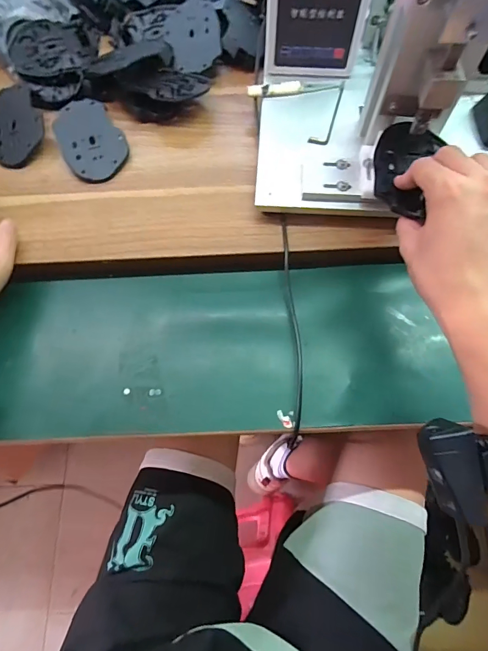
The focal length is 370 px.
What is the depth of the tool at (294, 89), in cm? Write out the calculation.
Opposite edges: (246, 93), (342, 83)
Actual span parallel to the image plane ~ 11.7 cm
Span in pixels = sqrt((342 - 246)**2 + (93 - 83)**2) = 97 px
Depth = focal length * actual span / span in pixels = 370 * 11.7 / 97 = 44.6 cm
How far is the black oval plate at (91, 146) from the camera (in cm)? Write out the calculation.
Opposite edges: (64, 107), (114, 176)
Actual span parallel to the image plane ~ 10.3 cm
Span in pixels = sqrt((114 - 64)**2 + (176 - 107)**2) = 85 px
Depth = focal length * actual span / span in pixels = 370 * 10.3 / 85 = 44.8 cm
